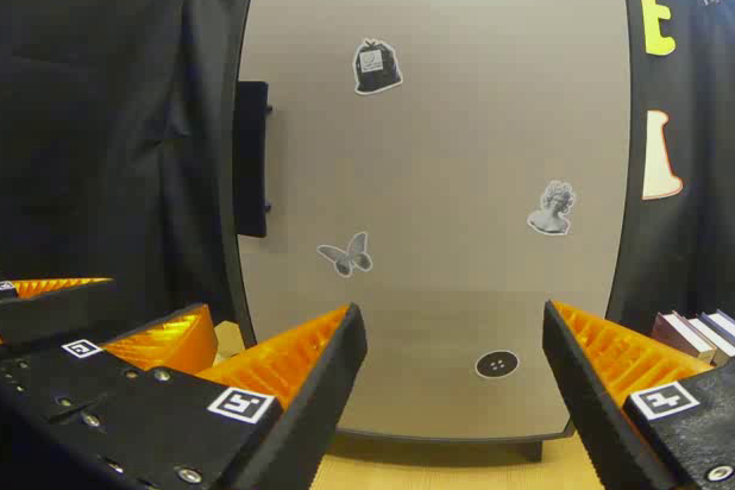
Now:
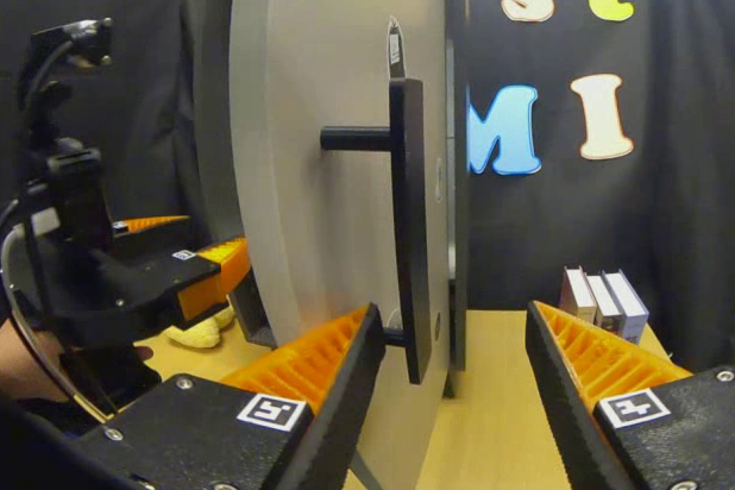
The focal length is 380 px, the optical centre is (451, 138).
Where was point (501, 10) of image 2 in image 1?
hidden
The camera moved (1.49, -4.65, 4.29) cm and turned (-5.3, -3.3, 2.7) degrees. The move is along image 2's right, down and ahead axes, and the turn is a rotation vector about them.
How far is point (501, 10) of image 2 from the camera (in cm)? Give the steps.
Match in image 1: hidden, so can't triangulate
Estimated depth ≈ 116.4 cm
